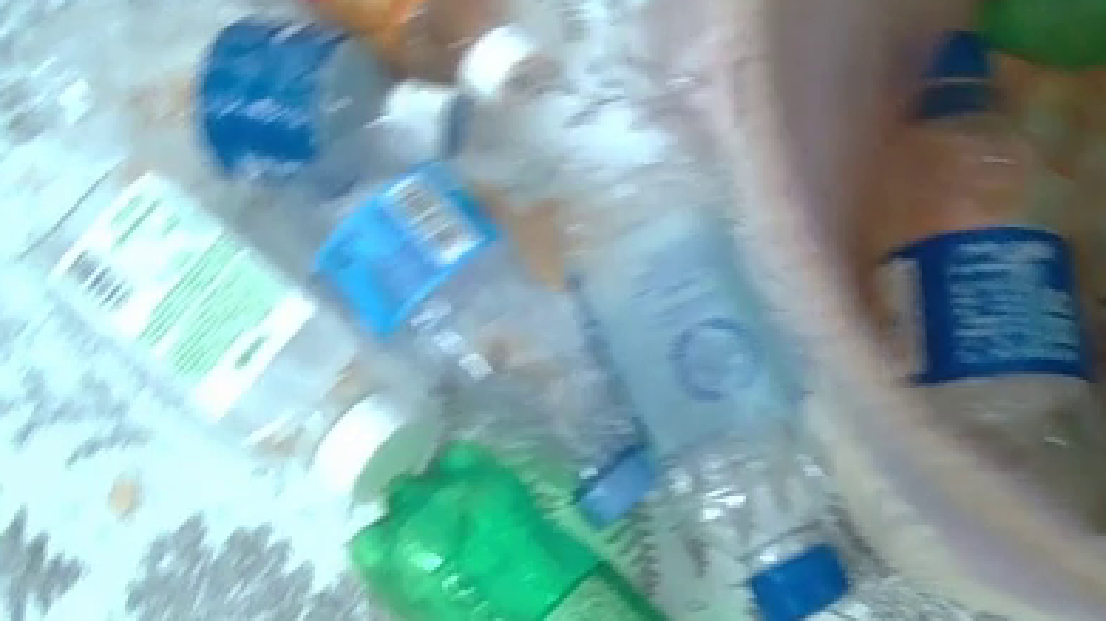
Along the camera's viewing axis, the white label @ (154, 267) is 40.8 cm out.
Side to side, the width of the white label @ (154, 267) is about 5.0 cm.
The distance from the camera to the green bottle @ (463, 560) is 35.4 cm.
